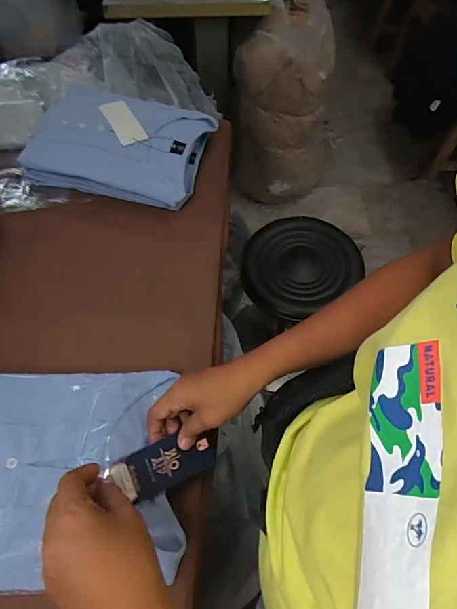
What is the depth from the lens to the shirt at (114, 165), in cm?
66.7
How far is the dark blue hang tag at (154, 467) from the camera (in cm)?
39.9
